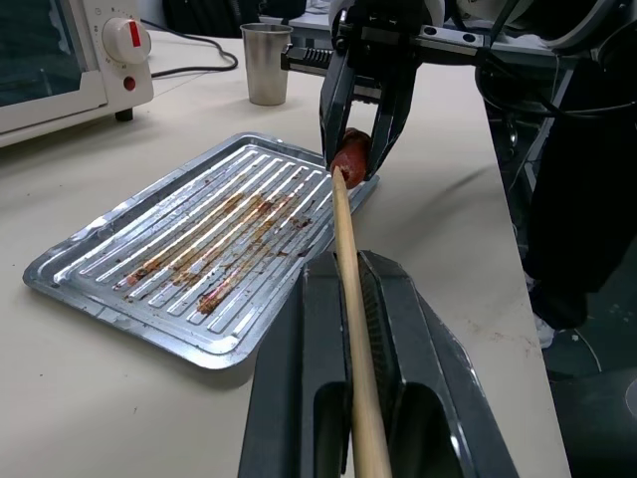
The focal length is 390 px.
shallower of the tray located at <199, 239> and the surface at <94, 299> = the surface at <94, 299>
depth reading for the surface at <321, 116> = 0.20 metres
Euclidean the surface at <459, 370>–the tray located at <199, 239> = 0.22 metres
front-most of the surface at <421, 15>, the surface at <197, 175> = the surface at <421, 15>
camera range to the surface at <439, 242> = 0.28 metres
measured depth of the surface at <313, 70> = 0.24 metres
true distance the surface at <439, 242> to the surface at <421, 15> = 0.15 metres
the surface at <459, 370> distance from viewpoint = 0.06 metres
